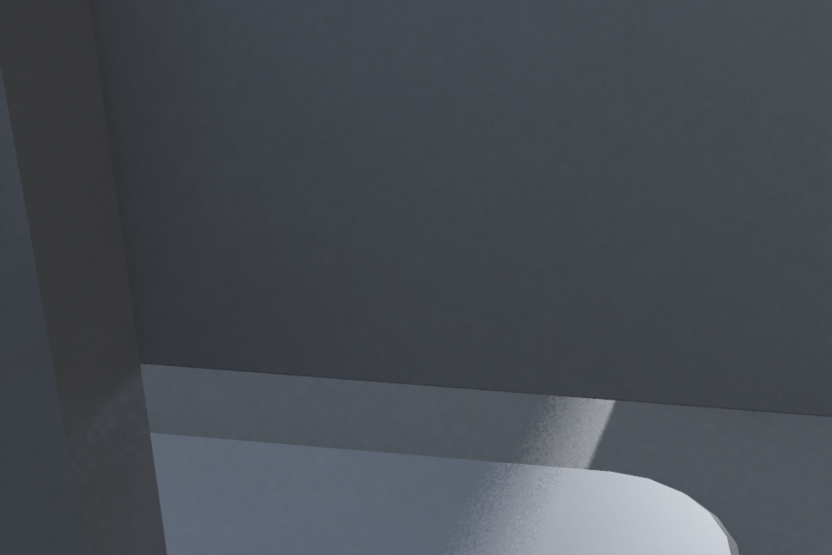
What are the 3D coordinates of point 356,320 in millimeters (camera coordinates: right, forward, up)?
(-7, 206, -5)

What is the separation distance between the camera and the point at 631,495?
12.41 inches

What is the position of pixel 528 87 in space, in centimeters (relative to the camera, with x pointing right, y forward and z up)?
(1.3, 18.5, 2.1)

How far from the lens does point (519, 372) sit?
0.206 m

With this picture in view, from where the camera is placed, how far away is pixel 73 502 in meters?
0.194

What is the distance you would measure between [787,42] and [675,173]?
2.0 cm

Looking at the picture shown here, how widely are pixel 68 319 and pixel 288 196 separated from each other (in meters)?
0.030

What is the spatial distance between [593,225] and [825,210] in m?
0.026

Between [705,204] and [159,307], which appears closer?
[705,204]

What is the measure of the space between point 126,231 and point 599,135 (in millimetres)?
60

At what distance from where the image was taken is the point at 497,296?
0.659 ft

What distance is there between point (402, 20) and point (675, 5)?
0.030 meters

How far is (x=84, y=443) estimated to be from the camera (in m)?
0.195

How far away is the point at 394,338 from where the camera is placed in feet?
0.678

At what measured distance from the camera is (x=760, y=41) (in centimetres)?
17.8

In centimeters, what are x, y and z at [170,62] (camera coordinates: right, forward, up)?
(-2.8, 19.1, 2.5)

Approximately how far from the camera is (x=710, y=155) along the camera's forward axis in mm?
186

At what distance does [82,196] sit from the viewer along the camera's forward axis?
0.189m

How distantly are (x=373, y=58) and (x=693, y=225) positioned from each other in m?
0.041
